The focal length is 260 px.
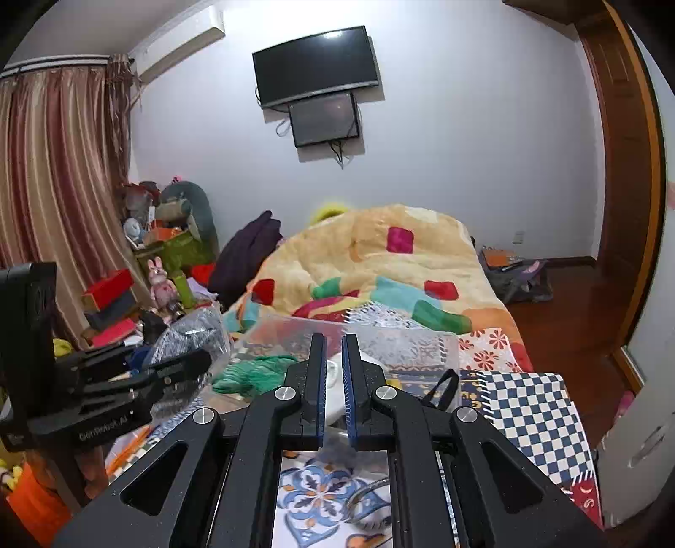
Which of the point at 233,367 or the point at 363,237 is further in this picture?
the point at 363,237

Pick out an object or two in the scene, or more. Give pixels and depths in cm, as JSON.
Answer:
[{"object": "checkered bag", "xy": [532, 413], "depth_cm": 21.1}]

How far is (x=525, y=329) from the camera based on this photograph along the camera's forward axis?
3.371ft

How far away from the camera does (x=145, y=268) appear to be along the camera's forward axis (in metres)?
1.527

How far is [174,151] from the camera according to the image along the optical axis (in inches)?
62.20

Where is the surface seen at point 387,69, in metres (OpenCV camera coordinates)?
(0.336, -1.234, 1.135)

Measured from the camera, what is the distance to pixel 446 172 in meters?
1.375

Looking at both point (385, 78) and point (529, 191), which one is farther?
point (529, 191)

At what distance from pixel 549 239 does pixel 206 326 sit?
2.100 meters

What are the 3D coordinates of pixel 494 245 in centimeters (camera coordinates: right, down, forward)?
(111.8, -23.9, 151.8)

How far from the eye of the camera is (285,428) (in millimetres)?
66

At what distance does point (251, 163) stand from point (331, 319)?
148.1cm

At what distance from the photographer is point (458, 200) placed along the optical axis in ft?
4.718

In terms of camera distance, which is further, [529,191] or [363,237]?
[529,191]

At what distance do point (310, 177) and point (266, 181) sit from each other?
30.1cm

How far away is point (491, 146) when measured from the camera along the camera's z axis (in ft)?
4.010

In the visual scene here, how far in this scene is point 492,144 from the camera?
3.981 feet

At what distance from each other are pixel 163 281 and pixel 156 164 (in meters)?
1.316
